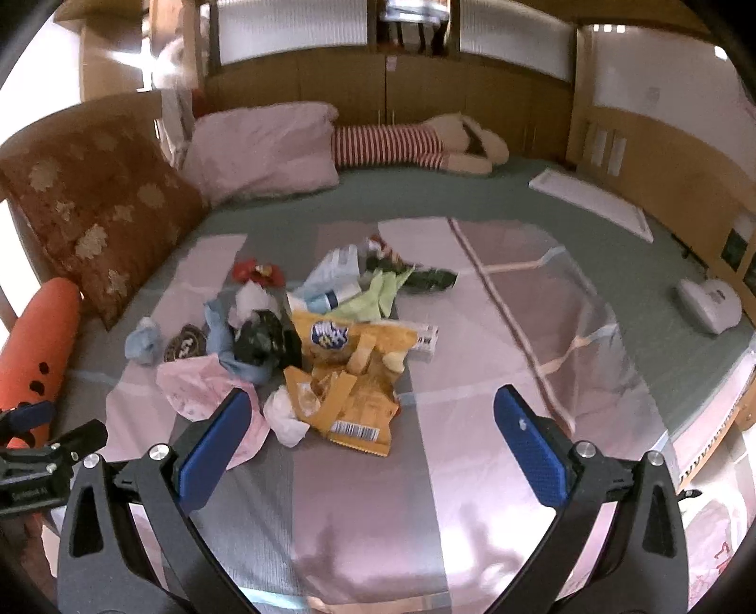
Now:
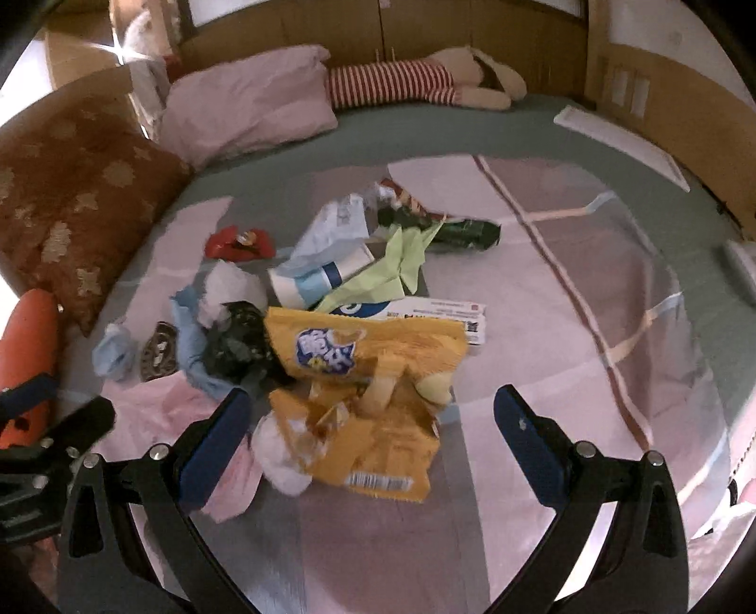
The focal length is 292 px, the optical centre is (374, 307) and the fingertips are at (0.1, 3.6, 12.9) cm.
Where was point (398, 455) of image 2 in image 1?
[369, 411]
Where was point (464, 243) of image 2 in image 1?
[427, 286]
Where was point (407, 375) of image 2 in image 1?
[377, 351]
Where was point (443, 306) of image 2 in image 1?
[408, 325]
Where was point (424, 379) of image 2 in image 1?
[387, 354]
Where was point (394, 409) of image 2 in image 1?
[368, 378]
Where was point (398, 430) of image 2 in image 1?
[370, 395]
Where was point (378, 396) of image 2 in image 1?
[359, 359]
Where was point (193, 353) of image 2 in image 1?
[222, 344]
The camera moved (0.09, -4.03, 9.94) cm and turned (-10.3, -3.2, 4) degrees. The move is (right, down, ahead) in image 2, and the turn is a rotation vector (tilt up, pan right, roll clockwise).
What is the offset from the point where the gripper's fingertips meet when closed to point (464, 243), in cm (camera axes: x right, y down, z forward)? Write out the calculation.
In image 1: (427, 286)
Lens distortion: too large to triangulate
Depth by eye: about 27.3 cm
Right of the camera: about 8.8 cm
Down from the camera: about -6.2 cm
Offset = (right, down, depth) - fingertips = (8.8, -6.2, 27.3) - (0.1, 3.6, 12.9) = (8.7, -9.8, 14.4) cm
Between the fingers? no
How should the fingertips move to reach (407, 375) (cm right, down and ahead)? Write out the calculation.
In image 1: (377, 351)
Lens distortion: small
Without the rotation = (377, 351) rotated by (10.3, 3.2, -4) degrees = (394, 297)
Parallax in y = 297 - 375 = -78 px
Pixels from centre = 297 - 307 = -10 px
Depth = (focal length * move down - pixels from centre * move ahead) / parallax = (292 * (-4.03) - (-10) * 9.94) / (-78) = (-1176.76 - (-99.4)) / (-78) = -1077.36 / (-78) = 13.8 cm
Right of the camera = (x - centre x) * depth / focal length = (407 - 374) * 13.8 / 292 = 1.6 cm
Down from the camera = (y - centre y) * depth / focal length = (375 - 307) * 13.8 / 292 = 3.2 cm
Offset = (right, down, depth) - fingertips = (1.6, 3.2, 13.8) - (0.1, 3.6, 12.9) = (1.5, -0.4, 0.9) cm
Between the fingers? maybe
